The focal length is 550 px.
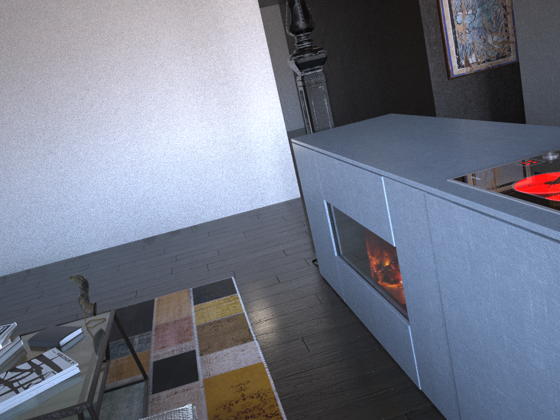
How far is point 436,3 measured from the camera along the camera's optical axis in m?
5.30

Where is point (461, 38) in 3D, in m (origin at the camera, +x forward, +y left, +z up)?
(5.36, -1.74, 1.64)

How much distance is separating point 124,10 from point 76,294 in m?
2.47

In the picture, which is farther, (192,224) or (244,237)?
(192,224)

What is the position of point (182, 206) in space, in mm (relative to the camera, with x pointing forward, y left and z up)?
(5213, 918, 32)

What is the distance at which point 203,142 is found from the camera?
16.8 feet

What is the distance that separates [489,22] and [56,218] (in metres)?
4.48

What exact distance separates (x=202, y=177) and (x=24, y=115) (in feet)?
5.39

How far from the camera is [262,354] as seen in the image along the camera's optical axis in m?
2.53

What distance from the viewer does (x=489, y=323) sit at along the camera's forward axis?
1346 millimetres

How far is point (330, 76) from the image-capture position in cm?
865

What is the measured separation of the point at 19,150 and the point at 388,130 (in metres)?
3.58

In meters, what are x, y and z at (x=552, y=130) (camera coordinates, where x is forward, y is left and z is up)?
(1.82, -0.88, 0.26)

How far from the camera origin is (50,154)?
489 cm

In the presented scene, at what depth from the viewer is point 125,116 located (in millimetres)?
4953

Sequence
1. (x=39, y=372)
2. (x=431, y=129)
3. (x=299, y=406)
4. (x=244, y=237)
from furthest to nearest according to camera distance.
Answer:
(x=244, y=237) → (x=431, y=129) → (x=299, y=406) → (x=39, y=372)

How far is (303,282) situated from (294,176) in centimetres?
221

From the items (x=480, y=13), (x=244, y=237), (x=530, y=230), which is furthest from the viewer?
(x=480, y=13)

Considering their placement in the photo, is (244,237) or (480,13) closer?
(244,237)

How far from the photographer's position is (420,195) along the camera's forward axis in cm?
156

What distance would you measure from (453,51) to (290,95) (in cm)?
595

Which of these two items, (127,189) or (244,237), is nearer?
(244,237)

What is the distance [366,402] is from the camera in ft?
6.68
